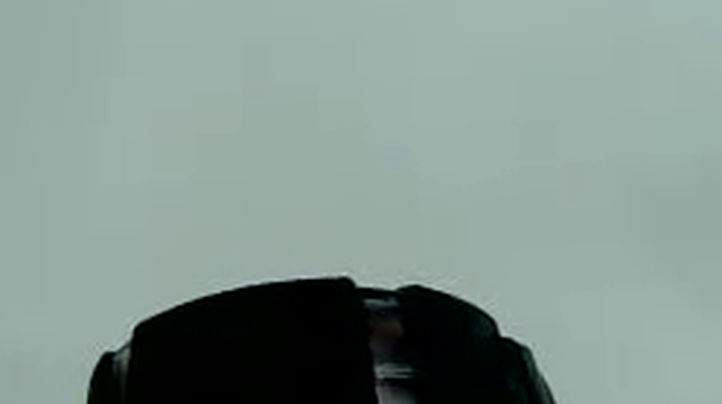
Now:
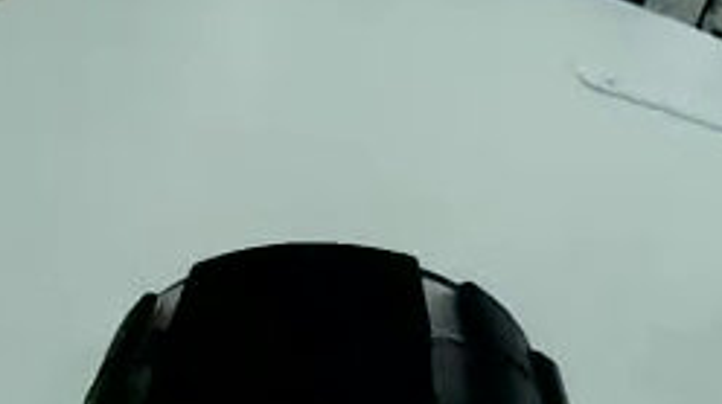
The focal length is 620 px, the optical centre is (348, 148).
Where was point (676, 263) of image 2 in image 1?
[668, 112]
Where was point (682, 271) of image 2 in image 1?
[675, 121]
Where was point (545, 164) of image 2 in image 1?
[519, 28]
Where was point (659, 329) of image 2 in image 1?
[659, 190]
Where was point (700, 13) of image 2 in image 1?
out of view
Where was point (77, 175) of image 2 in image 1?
[54, 158]
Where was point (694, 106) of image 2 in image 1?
out of view
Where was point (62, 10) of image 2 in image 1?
out of view
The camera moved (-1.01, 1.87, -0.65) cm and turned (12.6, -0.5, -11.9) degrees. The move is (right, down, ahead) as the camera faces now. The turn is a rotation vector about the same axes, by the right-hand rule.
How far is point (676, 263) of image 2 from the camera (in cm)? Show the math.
Match in image 1: (668, 112)
Lens distortion: too large to triangulate
Estimated depth ≈ 28.2 cm
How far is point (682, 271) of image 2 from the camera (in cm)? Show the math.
Match in image 1: (675, 121)
Lens distortion: too large to triangulate
Estimated depth ≈ 27.6 cm
